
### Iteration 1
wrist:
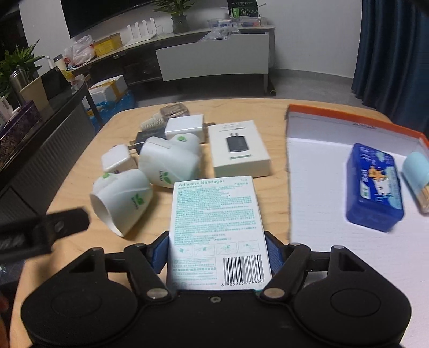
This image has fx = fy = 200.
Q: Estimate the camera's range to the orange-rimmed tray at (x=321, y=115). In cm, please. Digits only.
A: 20.1
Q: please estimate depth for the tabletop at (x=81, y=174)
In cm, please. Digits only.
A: 25.1

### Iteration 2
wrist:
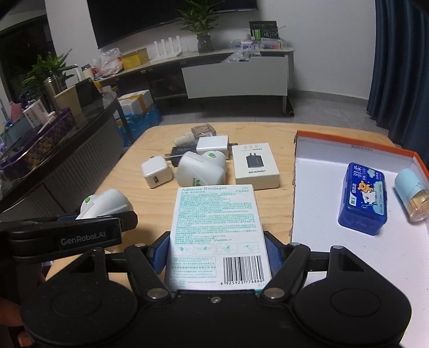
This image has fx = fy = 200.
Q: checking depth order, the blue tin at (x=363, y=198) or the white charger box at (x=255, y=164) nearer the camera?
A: blue tin
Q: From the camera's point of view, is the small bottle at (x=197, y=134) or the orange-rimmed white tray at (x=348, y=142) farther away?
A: small bottle
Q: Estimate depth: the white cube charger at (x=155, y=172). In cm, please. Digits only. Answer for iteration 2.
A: 27.7
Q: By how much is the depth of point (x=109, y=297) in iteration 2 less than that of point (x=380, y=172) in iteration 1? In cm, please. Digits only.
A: 9.5
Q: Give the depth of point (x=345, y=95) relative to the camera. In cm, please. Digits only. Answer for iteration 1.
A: 107.5
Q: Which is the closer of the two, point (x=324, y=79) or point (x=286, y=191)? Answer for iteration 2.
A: point (x=286, y=191)
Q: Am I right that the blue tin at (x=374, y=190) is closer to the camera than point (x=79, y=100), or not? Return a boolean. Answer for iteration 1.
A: true
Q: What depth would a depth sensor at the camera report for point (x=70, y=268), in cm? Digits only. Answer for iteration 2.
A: 6.1
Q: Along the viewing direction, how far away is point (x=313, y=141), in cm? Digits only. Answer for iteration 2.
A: 25.9
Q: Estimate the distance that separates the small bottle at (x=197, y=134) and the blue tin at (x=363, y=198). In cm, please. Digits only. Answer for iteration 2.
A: 27.2
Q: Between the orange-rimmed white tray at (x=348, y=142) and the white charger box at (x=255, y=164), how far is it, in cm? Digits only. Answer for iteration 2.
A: 14.8
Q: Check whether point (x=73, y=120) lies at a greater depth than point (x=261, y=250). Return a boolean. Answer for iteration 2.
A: true
